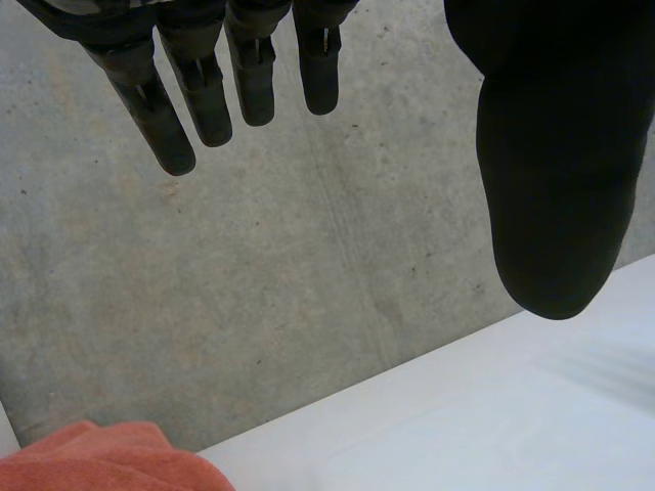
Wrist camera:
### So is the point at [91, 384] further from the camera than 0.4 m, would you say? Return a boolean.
True

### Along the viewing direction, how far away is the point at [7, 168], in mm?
The point at [7, 168] sits about 580 mm away.

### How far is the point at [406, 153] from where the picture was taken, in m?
Close to 0.716 m.

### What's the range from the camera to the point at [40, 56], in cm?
The camera is 58.7 cm from the point at [40, 56].

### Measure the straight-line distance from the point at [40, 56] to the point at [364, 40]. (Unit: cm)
It comes to 50.5 cm.

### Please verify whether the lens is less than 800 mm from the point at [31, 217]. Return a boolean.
True

